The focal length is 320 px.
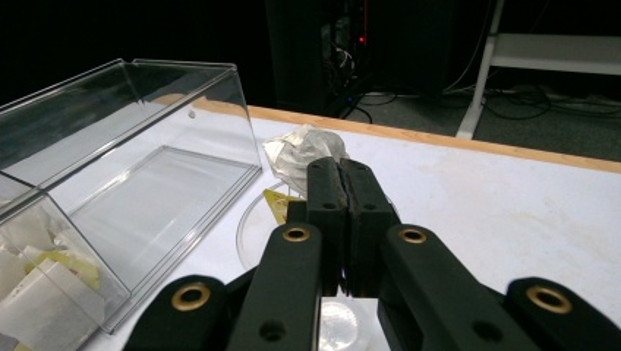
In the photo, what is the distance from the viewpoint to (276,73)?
137.9 centimetres

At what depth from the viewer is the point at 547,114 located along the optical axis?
1.524m

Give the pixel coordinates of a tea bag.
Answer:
[302,154]

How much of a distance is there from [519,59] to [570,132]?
15.55 inches

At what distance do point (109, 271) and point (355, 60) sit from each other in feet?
5.722

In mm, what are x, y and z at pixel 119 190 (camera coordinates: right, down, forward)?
(-116, 10, 194)

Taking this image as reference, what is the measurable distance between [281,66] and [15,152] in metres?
1.213

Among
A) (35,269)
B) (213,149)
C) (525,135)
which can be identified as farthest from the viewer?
(525,135)

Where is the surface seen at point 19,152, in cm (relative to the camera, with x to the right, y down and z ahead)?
(-23.4, -1.8, 25.5)

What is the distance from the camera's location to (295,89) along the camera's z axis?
4.771 feet

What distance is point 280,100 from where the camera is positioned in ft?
4.779

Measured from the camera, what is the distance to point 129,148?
7.58 inches

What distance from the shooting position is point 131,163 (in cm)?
19.6

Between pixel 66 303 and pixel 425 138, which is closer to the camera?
pixel 66 303

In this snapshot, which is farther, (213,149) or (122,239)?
(213,149)

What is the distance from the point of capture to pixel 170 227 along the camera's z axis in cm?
23.6

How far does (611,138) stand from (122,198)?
1.806 m

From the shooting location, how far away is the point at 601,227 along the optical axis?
0.233 m
